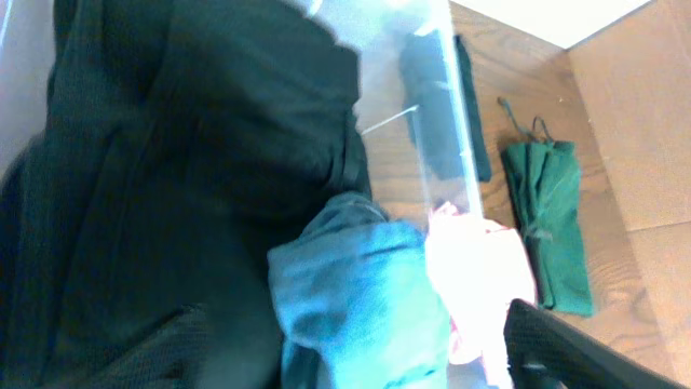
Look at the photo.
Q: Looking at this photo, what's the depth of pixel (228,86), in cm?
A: 22.6 cm
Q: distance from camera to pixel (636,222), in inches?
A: 27.2 in
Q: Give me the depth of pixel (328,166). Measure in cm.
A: 25.8 cm
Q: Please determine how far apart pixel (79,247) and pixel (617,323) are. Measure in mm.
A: 743 mm
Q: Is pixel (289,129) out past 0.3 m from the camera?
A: nope
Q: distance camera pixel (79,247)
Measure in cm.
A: 16.4 cm
